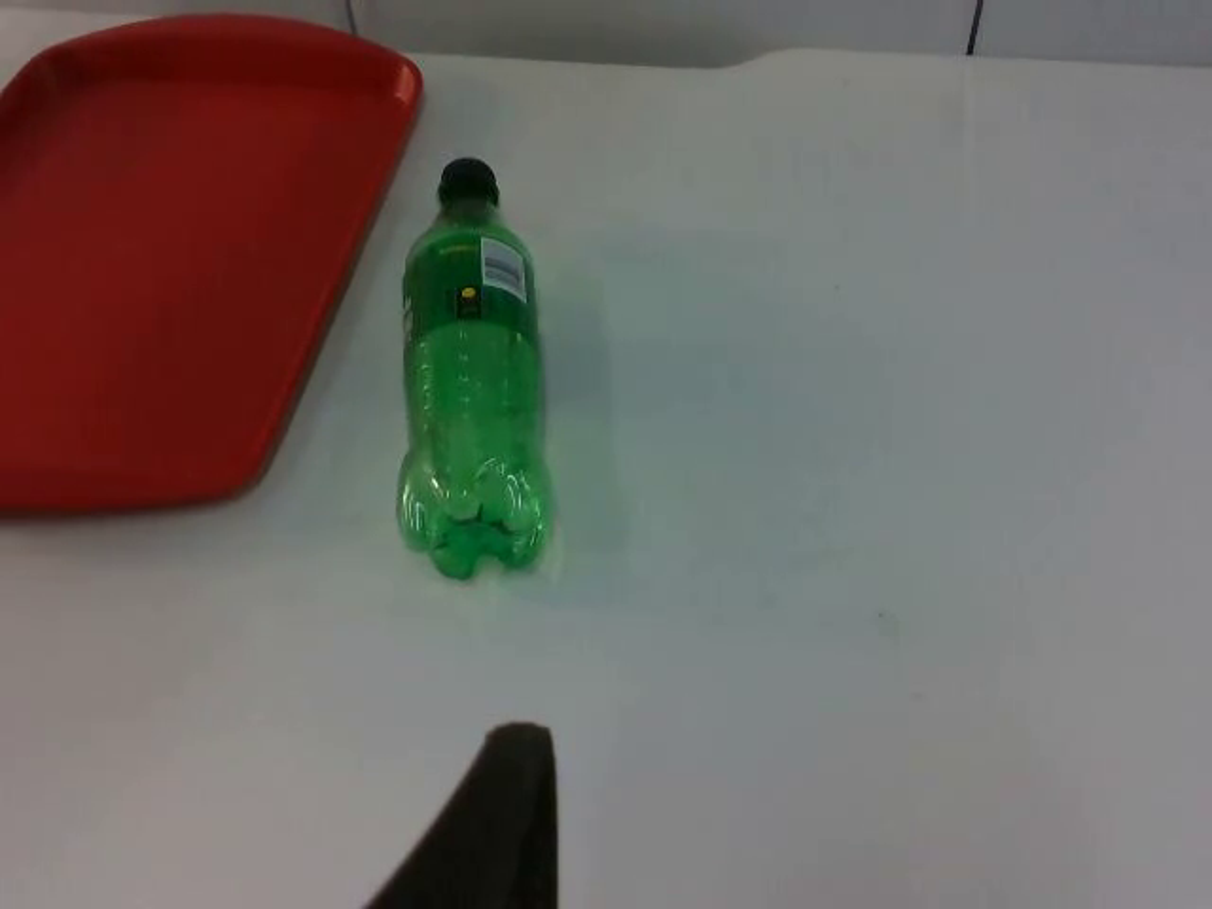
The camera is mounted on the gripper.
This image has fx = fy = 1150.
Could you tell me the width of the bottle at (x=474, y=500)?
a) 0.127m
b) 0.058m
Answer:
b
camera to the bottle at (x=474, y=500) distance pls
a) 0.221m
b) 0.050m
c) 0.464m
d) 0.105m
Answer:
c
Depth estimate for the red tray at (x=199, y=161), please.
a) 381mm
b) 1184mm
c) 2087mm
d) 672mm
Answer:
d
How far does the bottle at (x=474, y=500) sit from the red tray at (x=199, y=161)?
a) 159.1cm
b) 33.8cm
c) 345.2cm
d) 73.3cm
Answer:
b
